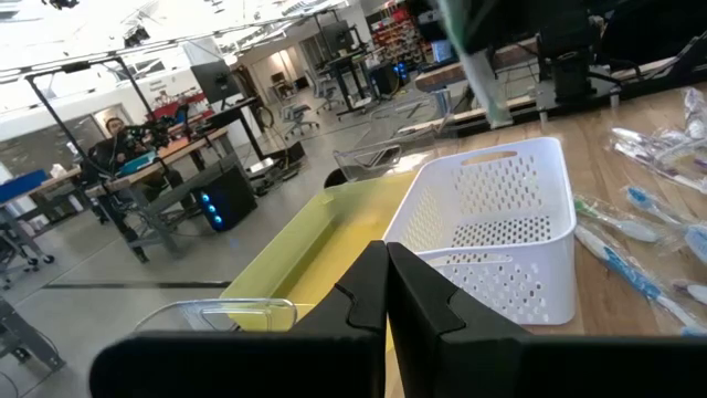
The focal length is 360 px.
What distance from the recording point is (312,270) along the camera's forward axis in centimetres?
49.6

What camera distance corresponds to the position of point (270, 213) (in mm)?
3564

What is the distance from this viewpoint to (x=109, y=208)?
11.124 ft

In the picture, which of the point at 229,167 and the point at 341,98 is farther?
the point at 341,98

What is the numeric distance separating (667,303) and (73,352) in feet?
10.537

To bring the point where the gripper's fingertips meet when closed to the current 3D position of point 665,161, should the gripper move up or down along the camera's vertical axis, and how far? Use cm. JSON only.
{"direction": "up", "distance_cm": 6.3}

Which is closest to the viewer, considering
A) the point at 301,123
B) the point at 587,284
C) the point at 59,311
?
the point at 587,284

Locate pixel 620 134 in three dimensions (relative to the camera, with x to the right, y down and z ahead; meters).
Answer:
(0.354, -0.091, 0.475)

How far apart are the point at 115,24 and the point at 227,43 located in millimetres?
1336

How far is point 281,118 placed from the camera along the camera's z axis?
5491 mm

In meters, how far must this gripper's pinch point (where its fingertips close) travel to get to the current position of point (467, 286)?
0.186

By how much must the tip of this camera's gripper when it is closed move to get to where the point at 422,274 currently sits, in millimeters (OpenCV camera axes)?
(5, -2, -28)

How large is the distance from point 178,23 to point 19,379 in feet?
13.978

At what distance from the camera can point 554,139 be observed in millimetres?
364

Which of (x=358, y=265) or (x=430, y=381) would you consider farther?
(x=358, y=265)

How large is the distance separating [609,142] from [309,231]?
0.432 metres

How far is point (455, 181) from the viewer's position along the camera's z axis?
433 mm

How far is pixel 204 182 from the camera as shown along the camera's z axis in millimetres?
3574

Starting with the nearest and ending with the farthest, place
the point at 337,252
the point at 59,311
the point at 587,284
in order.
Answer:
the point at 587,284
the point at 337,252
the point at 59,311

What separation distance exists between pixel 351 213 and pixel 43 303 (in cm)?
439.6

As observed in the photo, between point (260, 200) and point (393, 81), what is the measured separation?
270.8 cm

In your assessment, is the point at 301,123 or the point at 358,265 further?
the point at 301,123

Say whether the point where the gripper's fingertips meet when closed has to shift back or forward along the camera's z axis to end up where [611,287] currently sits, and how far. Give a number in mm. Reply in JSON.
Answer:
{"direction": "forward", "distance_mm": 162}

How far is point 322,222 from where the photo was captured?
566 millimetres

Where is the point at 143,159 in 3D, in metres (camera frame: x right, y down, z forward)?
(-2.008, -0.400, 3.342)

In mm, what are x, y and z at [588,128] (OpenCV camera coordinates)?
(351, -111, 536)

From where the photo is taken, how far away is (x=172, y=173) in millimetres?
3491
